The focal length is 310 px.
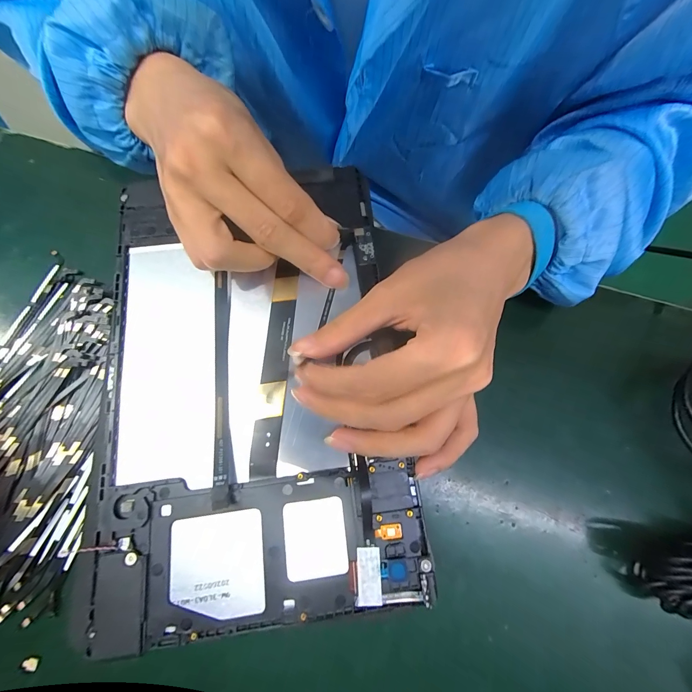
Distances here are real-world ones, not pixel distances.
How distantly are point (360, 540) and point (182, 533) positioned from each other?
0.08 m

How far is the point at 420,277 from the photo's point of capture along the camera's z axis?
0.499ft

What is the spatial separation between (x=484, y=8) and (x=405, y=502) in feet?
0.92

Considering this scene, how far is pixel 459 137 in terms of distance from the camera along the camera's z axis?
10.57 inches

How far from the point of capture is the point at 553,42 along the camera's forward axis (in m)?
0.20

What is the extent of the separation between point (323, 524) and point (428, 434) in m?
0.07

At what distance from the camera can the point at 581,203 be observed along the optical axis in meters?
0.17

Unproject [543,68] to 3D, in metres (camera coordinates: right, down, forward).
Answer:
(0.138, -0.193, 0.214)

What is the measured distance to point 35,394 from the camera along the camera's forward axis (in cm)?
20.3

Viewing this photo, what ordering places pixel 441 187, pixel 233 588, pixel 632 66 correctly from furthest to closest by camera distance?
pixel 441 187
pixel 632 66
pixel 233 588

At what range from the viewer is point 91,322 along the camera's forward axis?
217 millimetres

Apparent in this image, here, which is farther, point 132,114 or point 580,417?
point 580,417

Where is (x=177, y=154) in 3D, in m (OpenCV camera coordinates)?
(-0.074, -0.084, 0.135)

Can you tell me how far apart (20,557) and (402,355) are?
0.25 m

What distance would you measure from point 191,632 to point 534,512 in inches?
7.70

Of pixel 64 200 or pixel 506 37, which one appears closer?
pixel 506 37

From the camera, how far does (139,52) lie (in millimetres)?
169

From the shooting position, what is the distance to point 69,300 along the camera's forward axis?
0.23 metres

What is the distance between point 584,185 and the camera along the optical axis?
166 millimetres

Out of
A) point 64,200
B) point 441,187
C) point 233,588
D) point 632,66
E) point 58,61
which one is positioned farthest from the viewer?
point 441,187

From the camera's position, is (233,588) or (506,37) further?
(506,37)

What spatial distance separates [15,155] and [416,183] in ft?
1.18

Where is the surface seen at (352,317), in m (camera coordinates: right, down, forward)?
(0.003, -0.014, 0.155)
